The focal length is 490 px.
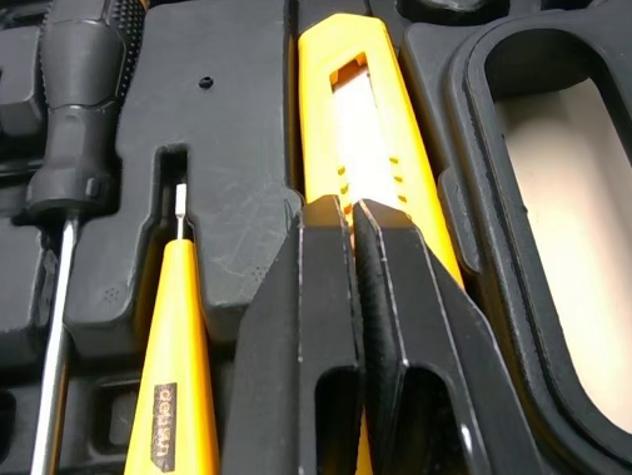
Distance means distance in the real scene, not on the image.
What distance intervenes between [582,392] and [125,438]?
0.09 meters

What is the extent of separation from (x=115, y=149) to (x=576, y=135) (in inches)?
4.65

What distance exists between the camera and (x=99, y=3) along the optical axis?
132 mm

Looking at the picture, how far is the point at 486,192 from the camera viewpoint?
98 mm

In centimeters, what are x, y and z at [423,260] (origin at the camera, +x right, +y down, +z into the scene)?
(1.7, 0.3, 7.6)

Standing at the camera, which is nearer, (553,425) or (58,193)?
(553,425)

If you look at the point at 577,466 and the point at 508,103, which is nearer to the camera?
the point at 577,466

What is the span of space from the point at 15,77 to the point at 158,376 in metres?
0.09

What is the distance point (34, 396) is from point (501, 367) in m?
0.10

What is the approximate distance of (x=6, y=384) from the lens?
10.9 centimetres

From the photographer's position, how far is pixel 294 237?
8.3 cm

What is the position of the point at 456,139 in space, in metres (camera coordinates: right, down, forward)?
(0.031, -0.022, 0.107)

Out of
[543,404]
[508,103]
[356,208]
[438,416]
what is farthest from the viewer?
[508,103]

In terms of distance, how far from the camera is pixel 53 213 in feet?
0.37

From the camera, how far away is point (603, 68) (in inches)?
4.24

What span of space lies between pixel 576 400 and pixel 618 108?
0.07 metres

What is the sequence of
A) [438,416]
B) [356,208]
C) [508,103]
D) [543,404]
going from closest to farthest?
[438,416], [543,404], [356,208], [508,103]

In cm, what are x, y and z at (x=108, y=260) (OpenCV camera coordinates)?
(-4.5, 0.5, 10.7)

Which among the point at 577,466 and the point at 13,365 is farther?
the point at 13,365

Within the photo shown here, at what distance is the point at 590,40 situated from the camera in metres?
0.11

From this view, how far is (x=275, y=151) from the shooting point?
115 mm

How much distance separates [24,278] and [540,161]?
0.13 m

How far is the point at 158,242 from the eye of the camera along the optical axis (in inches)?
4.38
